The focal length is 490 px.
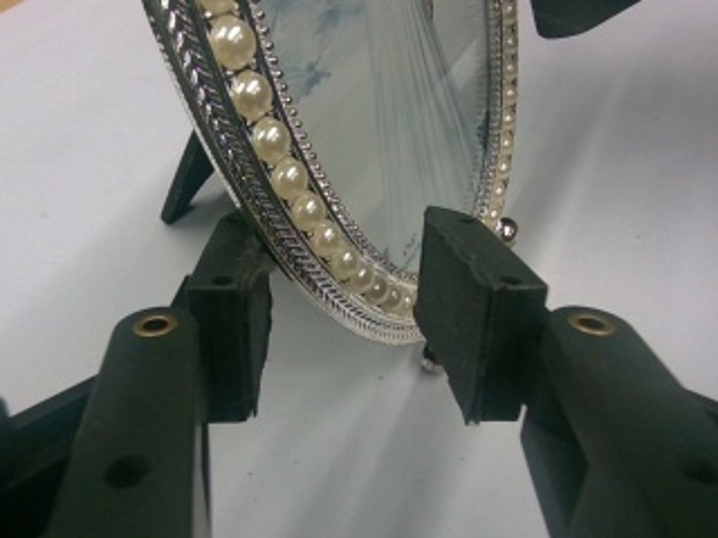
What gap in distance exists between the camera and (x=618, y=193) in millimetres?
207

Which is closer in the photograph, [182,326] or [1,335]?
[182,326]

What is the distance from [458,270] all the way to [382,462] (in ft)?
0.252

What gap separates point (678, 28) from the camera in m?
0.291

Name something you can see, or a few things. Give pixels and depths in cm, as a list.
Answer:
- dark back leg (189,182): 18.3 cm

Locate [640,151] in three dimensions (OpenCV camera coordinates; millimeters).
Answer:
(123, -52, 224)

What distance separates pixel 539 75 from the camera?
0.259 metres

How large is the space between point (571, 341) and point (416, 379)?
0.087 meters

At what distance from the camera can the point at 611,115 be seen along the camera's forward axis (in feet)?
0.787

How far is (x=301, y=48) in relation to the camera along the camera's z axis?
0.093m

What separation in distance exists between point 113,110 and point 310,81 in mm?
183

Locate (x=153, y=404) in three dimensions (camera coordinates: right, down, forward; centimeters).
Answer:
(-2.6, 1.7, 5.9)

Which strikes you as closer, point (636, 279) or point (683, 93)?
point (636, 279)

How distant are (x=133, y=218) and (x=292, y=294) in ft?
0.251

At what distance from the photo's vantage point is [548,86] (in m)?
0.254

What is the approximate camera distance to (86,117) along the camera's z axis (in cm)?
23.0

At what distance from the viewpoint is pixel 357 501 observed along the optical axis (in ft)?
0.437

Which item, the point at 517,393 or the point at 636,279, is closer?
the point at 517,393
